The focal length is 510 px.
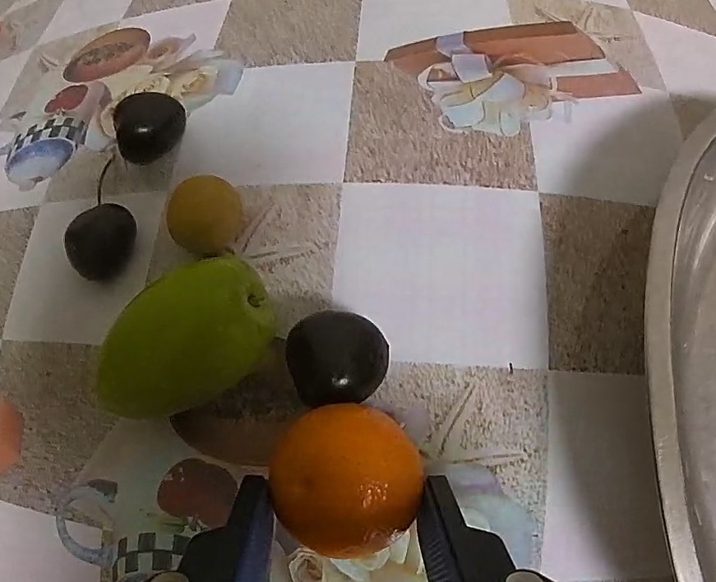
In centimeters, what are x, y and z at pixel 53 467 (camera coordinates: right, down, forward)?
(-10.3, 5.7, 14.0)

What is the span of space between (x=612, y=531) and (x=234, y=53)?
0.231 metres

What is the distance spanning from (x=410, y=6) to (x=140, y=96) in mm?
123

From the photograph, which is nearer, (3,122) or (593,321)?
(593,321)

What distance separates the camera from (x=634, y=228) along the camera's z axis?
0.153m

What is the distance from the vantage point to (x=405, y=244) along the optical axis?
15.9 cm

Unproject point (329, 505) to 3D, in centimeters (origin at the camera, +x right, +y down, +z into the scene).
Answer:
(-0.6, 4.5, 10.0)

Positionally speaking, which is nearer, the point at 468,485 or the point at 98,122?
the point at 468,485

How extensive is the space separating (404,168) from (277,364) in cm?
7.9

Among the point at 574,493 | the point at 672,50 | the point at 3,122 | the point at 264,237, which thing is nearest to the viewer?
the point at 574,493

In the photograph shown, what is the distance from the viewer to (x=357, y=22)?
20.2 centimetres

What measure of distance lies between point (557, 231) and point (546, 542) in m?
0.096

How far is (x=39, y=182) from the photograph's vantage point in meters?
0.191

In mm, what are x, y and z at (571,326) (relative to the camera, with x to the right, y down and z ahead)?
(65, 9, 143)

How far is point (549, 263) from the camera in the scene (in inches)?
5.97

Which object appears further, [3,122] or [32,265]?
[3,122]

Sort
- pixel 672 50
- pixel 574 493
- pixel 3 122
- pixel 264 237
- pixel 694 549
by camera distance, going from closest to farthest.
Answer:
pixel 694 549 < pixel 574 493 < pixel 264 237 < pixel 672 50 < pixel 3 122

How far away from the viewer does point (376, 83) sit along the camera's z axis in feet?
0.609

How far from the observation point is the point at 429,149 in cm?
17.1

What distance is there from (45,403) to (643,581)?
204 millimetres

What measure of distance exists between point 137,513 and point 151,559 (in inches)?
0.59

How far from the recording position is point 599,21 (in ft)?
0.636

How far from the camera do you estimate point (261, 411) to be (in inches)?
5.61
